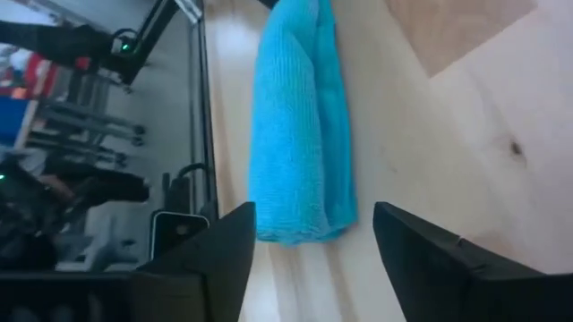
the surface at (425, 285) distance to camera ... 0.073 metres
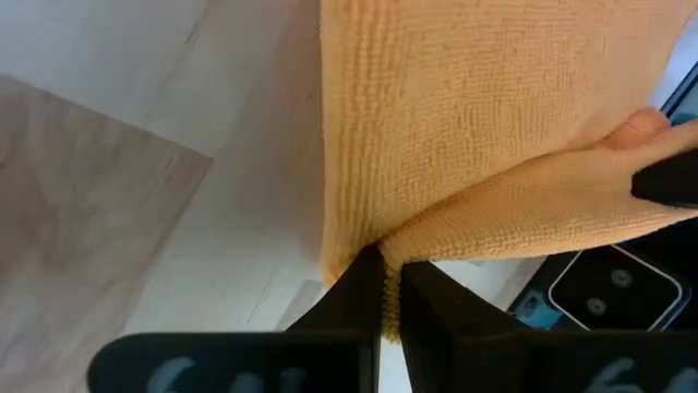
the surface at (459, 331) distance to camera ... 0.058 metres
